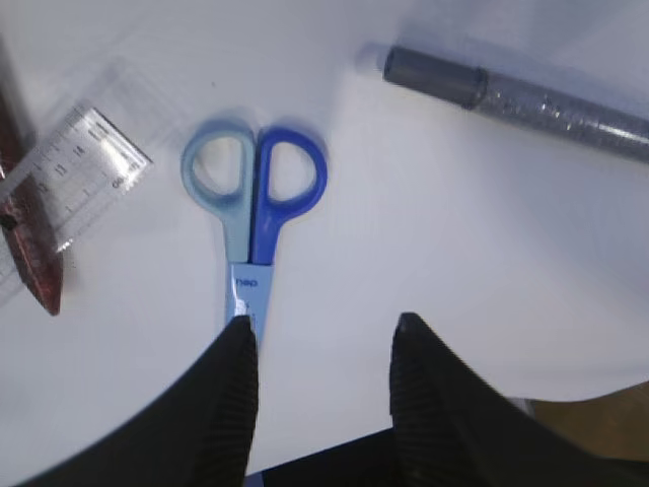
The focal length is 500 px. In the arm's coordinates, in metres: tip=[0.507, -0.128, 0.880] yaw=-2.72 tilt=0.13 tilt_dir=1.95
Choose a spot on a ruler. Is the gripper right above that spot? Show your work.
Ruler: pixel (84, 166)
Spot straight below the gripper: (318, 180)
Gap right in the picture ≈ -0.080 m
Gap up in the picture ≈ 0.011 m
Picture right, in the arm's axes = (cos(yaw), sin(yaw)) = (cos(-2.72), sin(-2.72)) = (-0.912, -0.409)
Picture up, in the arm's axes = (-sin(yaw), cos(yaw)) = (0.409, -0.912)
Move = gap right × picture right + gap up × picture up = -0.080 × (-0.912, -0.409) + 0.011 × (0.409, -0.912) = (0.077, 0.023) m
Goal = tip + move = (0.507, -0.128) + (0.077, 0.023) = (0.584, -0.105) m
Length of the move = √(0.077² + 0.023²) = 0.080 m
Lined up (within 0.02 m)? 0.080 ≥ 0.02, so no
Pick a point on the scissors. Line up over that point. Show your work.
Scissors: pixel (254, 217)
Spot straight below the gripper: (318, 180)
Gap right in the picture ≈ -0.025 m
Gap up in the picture ≈ -0.014 m
Picture right, in the arm's axes = (cos(yaw), sin(yaw)) = (cos(-2.72), sin(-2.72)) = (-0.912, -0.409)
Picture up, in the arm's axes = (-sin(yaw), cos(yaw)) = (0.409, -0.912)
Move = gap right × picture right + gap up × picture up = -0.025 × (-0.912, -0.409) + (-0.014) × (0.409, -0.912) = (0.017, 0.023) m
Goal = tip + move = (0.507, -0.128) + (0.017, 0.023) = (0.524, -0.105) m
Length of the move = √(0.017² + 0.023²) = 0.029 m
Lined up before moving (within 0.02 m)? 0.029 ≥ 0.02, so no
